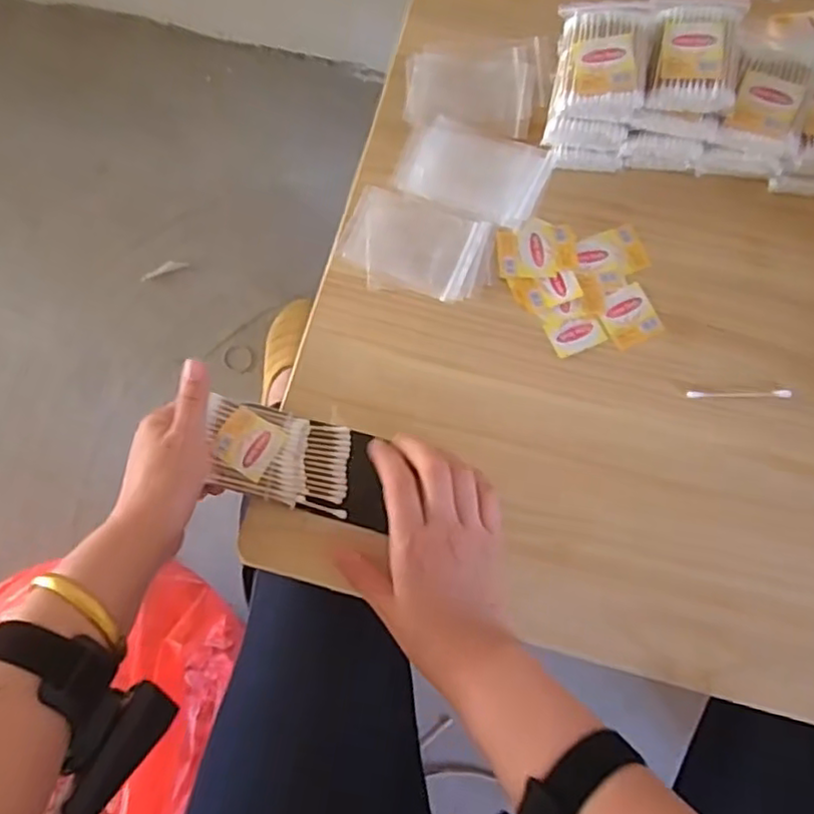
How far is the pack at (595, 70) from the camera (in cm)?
45.6
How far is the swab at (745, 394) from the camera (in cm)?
46.5
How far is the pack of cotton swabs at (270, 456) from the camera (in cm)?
45.5
